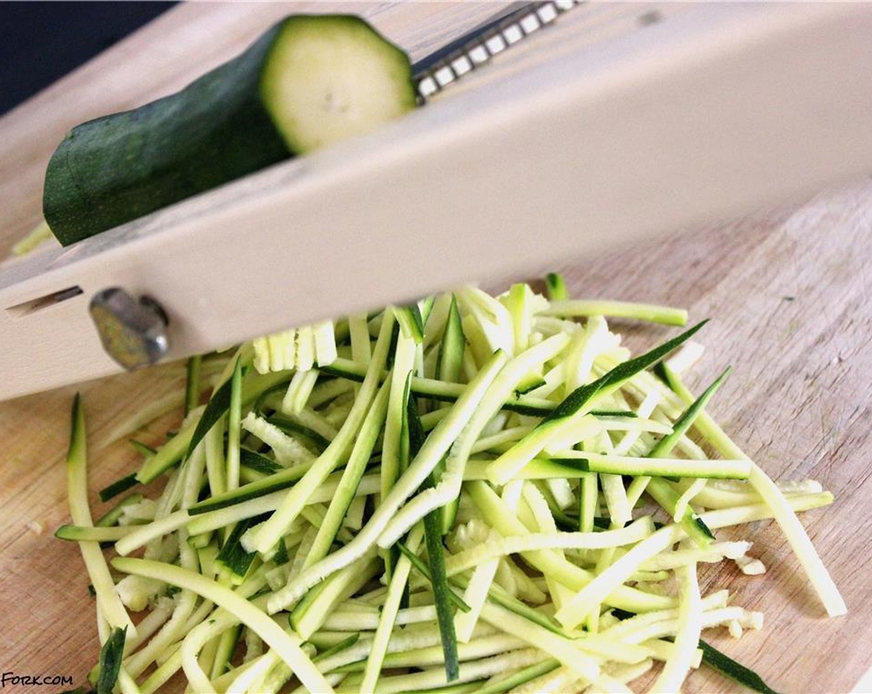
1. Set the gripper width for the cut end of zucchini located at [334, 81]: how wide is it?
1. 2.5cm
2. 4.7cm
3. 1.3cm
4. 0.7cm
2
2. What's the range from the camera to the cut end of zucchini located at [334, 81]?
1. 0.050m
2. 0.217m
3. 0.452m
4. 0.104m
3
